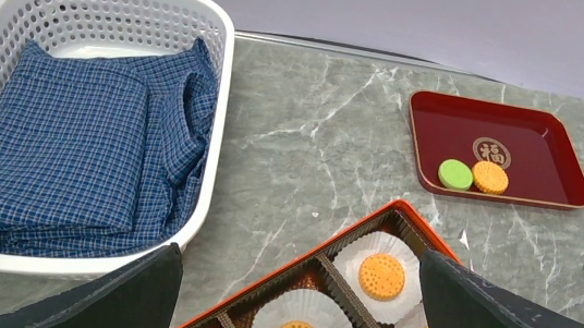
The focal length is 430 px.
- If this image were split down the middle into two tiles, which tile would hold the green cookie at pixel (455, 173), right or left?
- Right
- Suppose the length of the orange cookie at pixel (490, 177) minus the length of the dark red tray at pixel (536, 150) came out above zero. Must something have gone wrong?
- Yes
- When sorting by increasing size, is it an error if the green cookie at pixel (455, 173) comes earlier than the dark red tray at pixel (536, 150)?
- No
